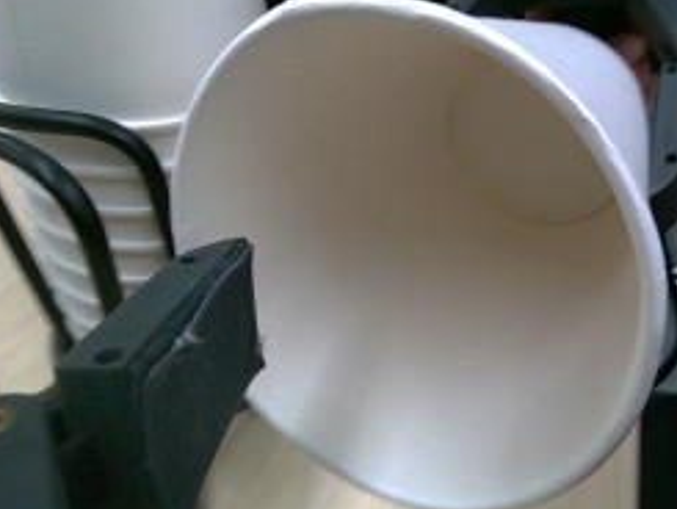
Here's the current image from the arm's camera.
What distance is pixel <45, 405> from the camera at? Answer in metres. -> ~0.071 metres
How far are pixel <440, 222> and pixel <211, 316> from each other? Answer in metres. -> ~0.074 metres
How far is pixel <407, 305> from where the picture was taken? Answer in metres. -> ~0.134 metres
Depth of pixel <211, 316> from the viewer? Answer in metres. -> ~0.082 metres
Distance, pixel <45, 405> to pixel <407, 305>? Answer in metres. -> ~0.079 metres
How far is pixel <440, 222> from me, looking through this camera? Answer in metres. -> ~0.142 metres
What's the distance from my viewpoint to pixel <1, 316>? Answer in metres. -> ~0.290 metres
Straight-line distance, pixel <540, 491> to pixel <136, 499>? Answer in metres. -> ~0.058 metres
